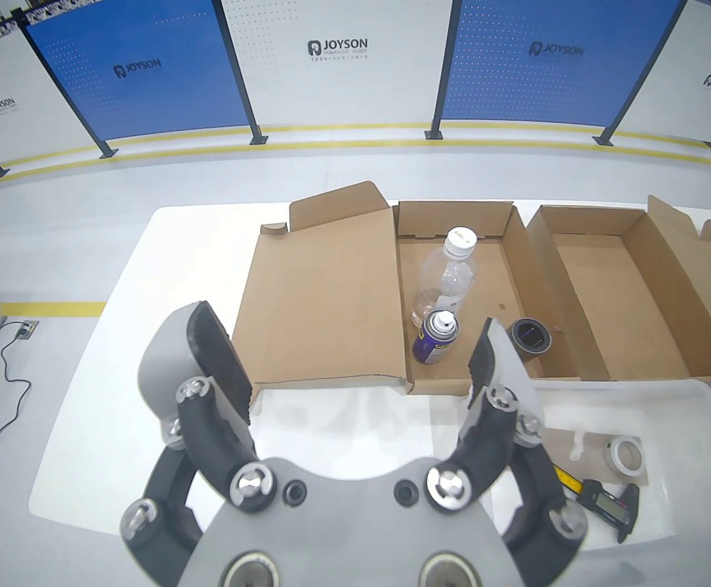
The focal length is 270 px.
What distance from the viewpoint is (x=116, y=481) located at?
0.33 meters

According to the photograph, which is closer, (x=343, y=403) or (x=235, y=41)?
(x=343, y=403)

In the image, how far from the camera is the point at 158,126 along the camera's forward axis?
7.163ft

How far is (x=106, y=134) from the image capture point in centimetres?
223.1

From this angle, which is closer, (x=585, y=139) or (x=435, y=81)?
(x=435, y=81)

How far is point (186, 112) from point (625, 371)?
2.99 meters

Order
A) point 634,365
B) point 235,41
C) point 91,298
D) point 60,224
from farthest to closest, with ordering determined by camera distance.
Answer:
point 60,224 → point 235,41 → point 91,298 → point 634,365

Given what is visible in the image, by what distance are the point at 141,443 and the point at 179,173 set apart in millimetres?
2370

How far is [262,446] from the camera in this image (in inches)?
13.83

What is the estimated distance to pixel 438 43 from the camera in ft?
5.48

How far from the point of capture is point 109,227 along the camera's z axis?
5.789ft

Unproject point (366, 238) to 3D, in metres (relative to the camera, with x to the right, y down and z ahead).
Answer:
(0.028, -0.113, 0.453)

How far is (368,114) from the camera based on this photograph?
212.0cm

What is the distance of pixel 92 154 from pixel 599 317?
3.77 m

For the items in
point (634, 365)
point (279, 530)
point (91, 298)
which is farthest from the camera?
point (91, 298)

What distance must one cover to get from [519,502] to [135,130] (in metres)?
3.37

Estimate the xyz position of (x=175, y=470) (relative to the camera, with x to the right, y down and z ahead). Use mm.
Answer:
(-52, 49, 76)

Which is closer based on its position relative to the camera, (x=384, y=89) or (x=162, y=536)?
(x=162, y=536)

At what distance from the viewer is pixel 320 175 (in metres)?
1.94

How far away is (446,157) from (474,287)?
1.98 meters

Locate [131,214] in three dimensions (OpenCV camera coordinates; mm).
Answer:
(-1571, -653, 1826)

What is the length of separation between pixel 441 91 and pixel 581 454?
243.0cm

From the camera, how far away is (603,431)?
337mm
